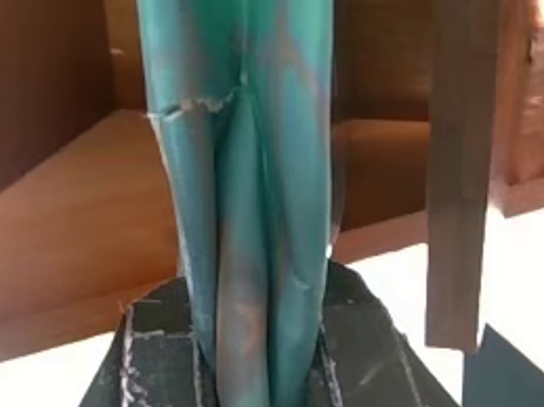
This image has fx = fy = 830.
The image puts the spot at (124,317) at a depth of 80 mm.
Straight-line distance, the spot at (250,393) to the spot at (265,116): 23 mm.
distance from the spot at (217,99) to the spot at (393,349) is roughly 28 mm
